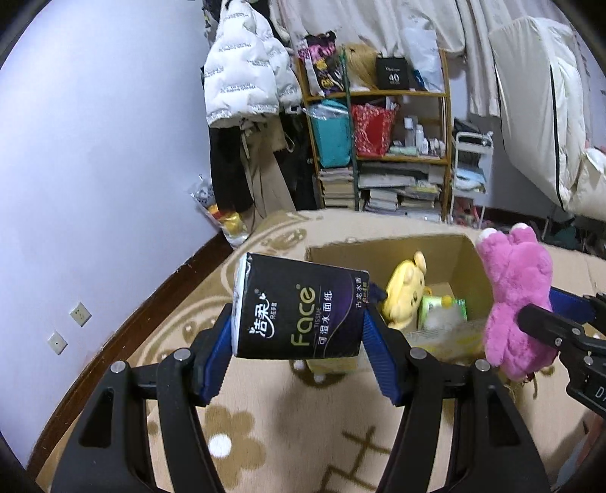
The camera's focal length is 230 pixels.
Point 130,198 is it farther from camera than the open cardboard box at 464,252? yes
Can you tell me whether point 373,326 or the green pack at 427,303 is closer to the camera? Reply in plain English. Between point 373,326 and the green pack at 427,303, the one closer to the camera is point 373,326.
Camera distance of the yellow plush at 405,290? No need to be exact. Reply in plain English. The yellow plush at 405,290 is at a depth of 29 centimeters.
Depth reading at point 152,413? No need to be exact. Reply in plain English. Relative to the camera, point 152,413 sits at a depth of 23 centimeters.
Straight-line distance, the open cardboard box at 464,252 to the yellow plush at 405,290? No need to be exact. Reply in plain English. The open cardboard box at 464,252 and the yellow plush at 405,290 sit about 12 centimeters from each other.
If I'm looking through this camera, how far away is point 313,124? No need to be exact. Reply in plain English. In camera coordinates, point 313,124 has a depth of 100 centimeters.
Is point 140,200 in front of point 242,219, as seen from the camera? yes
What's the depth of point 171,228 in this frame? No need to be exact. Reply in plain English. The distance from the camera to point 171,228 is 109 centimeters.
